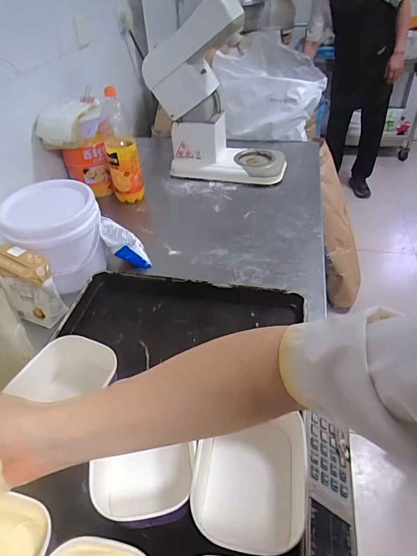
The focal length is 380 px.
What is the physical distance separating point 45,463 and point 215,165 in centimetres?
112.3

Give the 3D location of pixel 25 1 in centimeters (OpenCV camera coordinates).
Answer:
(-57.1, -86.3, 118.0)

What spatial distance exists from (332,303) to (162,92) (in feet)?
4.061

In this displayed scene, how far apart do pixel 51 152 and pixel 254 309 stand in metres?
0.865

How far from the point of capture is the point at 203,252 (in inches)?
39.68

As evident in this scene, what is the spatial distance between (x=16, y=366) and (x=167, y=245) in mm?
490

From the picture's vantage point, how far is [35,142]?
3.606 ft

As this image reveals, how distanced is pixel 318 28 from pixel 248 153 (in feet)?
4.004

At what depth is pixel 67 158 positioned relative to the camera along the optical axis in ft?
3.847

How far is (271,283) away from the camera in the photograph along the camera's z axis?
906 mm

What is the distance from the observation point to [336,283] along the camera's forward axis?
182.1cm

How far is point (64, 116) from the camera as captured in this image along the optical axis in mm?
1108

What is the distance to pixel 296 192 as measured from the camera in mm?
1214

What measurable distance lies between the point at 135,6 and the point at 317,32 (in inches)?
41.44

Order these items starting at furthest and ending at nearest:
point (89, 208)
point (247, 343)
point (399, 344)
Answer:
1. point (89, 208)
2. point (247, 343)
3. point (399, 344)

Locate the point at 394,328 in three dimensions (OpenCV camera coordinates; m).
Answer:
(0.140, 0.038, 0.285)

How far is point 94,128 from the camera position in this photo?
3.658ft

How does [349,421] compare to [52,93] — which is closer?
[349,421]

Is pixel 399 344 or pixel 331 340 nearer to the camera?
pixel 399 344

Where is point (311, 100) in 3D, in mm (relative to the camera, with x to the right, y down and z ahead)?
(387, -664, 1417)

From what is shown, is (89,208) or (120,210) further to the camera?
(120,210)

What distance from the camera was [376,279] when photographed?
7.311 ft

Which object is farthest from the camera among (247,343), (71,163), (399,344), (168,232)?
(71,163)
